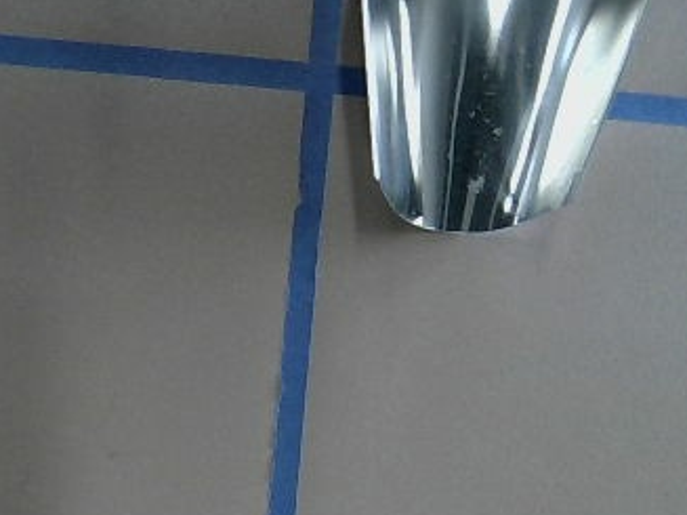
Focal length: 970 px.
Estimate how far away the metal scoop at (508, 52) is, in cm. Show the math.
True size ≈ 8.5 cm
Edge pixels: (366, 52), (627, 52)
Size in pixels = 627 − 366 = 261 px
Distance from the camera = focal length × true size / size in pixels = 970 × 8.5 / 261 = 31.6 cm
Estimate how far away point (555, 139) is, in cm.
32.5
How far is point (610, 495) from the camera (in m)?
0.35
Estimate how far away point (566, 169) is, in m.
0.33
